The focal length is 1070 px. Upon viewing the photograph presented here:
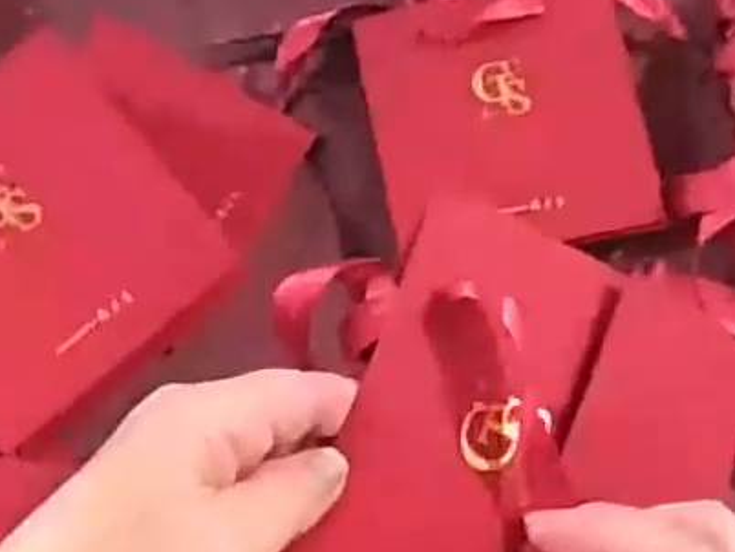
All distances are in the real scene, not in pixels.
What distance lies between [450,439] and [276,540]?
0.068 metres

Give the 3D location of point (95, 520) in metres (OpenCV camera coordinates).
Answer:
(-0.069, 0.062, 0.271)

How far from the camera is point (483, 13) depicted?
0.580 metres

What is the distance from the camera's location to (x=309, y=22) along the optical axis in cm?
58.9

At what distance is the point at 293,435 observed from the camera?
12.02 inches

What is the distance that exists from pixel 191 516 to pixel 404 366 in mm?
92

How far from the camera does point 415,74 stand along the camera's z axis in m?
0.581

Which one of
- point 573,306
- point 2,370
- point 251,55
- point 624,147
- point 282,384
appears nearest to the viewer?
point 282,384

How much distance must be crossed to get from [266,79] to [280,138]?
47 millimetres

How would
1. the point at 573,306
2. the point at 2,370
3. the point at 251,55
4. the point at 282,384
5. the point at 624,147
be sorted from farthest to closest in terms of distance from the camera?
1. the point at 251,55
2. the point at 624,147
3. the point at 2,370
4. the point at 573,306
5. the point at 282,384

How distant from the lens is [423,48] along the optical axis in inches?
22.89

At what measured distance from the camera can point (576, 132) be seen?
576mm

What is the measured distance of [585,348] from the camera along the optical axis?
358mm

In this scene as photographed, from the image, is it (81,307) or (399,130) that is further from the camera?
(399,130)

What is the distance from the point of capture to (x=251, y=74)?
62.1cm

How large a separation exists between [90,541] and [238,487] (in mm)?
43

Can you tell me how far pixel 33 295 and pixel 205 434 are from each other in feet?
0.795

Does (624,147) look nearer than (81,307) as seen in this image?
No

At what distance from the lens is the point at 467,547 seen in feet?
1.078

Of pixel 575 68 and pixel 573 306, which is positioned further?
pixel 575 68

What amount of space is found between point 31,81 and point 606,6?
305mm

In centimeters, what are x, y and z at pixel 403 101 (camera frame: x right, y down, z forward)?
(1.9, -9.4, 58.0)

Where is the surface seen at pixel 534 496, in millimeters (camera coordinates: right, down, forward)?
(53, 69, 331)
